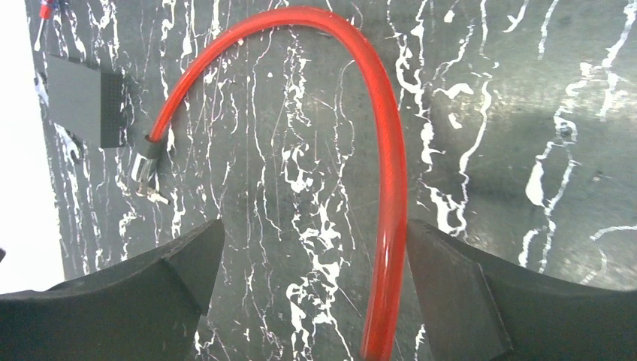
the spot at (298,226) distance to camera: 30.5 centimetres
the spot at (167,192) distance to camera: 40.8 centimetres
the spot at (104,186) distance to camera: 49.5 centimetres
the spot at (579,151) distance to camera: 18.7 centimetres
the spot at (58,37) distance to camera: 49.9 centimetres
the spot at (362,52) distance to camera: 20.0 centimetres
